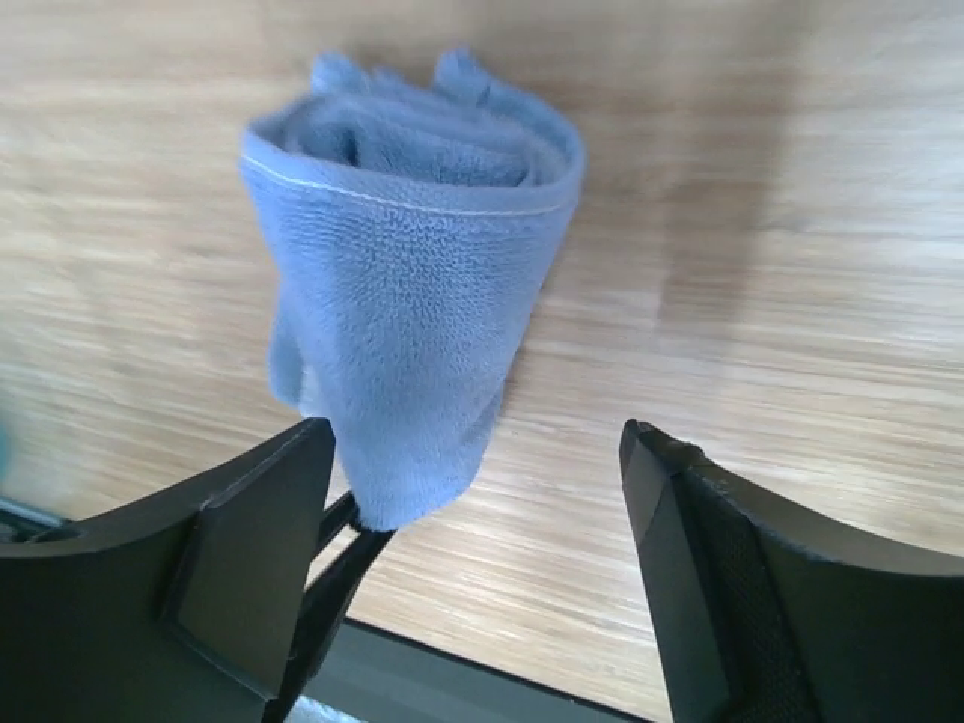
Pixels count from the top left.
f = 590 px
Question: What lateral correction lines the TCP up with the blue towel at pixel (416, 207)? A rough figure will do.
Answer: 1 centimeter to the left

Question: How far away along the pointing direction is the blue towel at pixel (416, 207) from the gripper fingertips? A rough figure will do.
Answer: 2 centimeters

